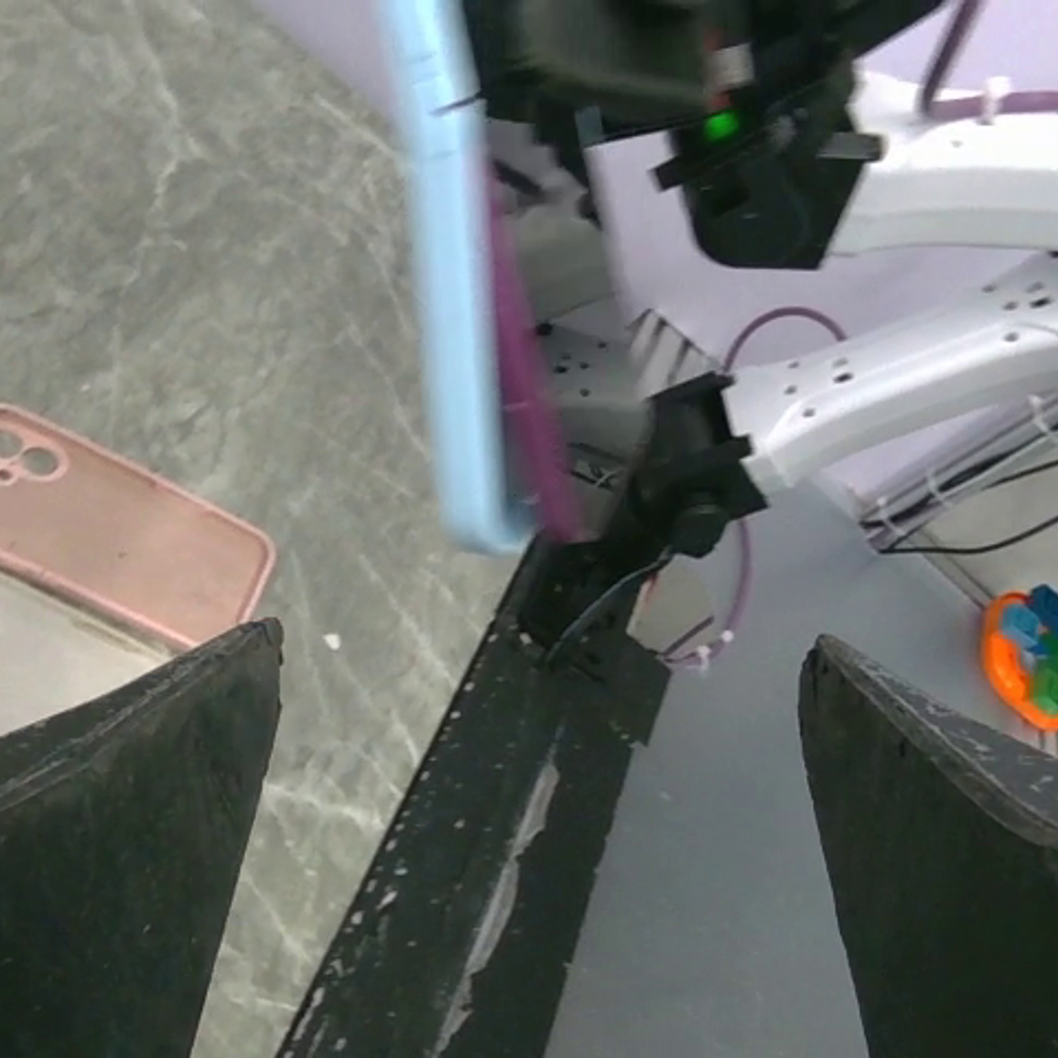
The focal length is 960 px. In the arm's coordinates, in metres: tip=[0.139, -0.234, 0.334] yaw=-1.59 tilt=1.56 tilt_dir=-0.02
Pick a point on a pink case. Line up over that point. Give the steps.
Pink case: pixel (31, 497)
Where the gripper would land: (70, 1008)
Error right in the image ≈ -0.085 m
Error up in the image ≈ 0.205 m
Image right, in the arm's axes = (cos(yaw), sin(yaw)) = (cos(-1.59), sin(-1.59)) = (-0.019, -1.000)
Image up, in the arm's axes = (-sin(yaw), cos(yaw)) = (1.000, -0.019)
Move = error right * image right + error up * image up = -0.085 * (-0.019, -1.000) + 0.205 * (1.000, -0.019) = (0.207, 0.081) m
New position = tip + move = (0.139, -0.234) + (0.207, 0.081) = (0.346, -0.153) m
Distance to move = sqrt(0.207^2 + 0.081^2) = 0.222 m
Lined up before moving (within 0.02 m)? 0.222 >= 0.02, so no
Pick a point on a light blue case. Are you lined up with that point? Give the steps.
Light blue case: pixel (426, 45)
Where the gripper would land: (70, 1008)
Error right in the image ≈ -0.049 m (as if seen from straight overhead; perspective puts the point's pixel right of the landing spot)
Error up in the image ≈ 0.071 m
Image right, in the arm's axes = (cos(yaw), sin(yaw)) = (cos(-1.59), sin(-1.59)) = (-0.019, -1.000)
Image up, in the arm's axes = (-sin(yaw), cos(yaw)) = (1.000, -0.019)
Move = error right * image right + error up * image up = -0.049 * (-0.019, -1.000) + 0.071 * (1.000, -0.019) = (0.072, 0.048) m
New position = tip + move = (0.139, -0.234) + (0.072, 0.048) = (0.211, -0.186) m
Distance to move = sqrt(0.072^2 + 0.048^2) = 0.087 m
Lined up (within 0.02 m)? 0.087 >= 0.02, so no
